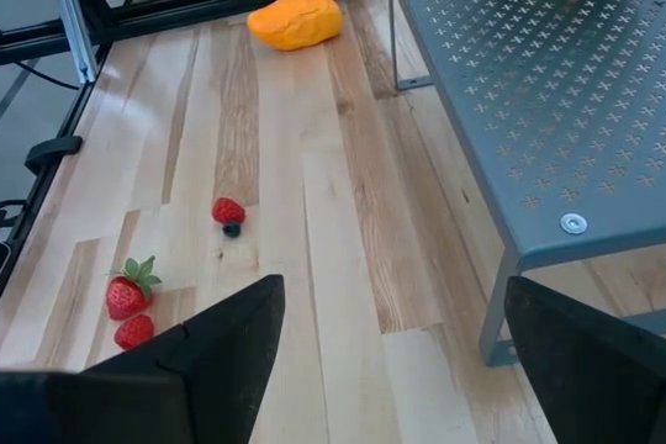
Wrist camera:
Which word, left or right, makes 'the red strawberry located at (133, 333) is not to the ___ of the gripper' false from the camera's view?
Left.
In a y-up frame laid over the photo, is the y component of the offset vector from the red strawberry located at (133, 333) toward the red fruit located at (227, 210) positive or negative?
Positive.
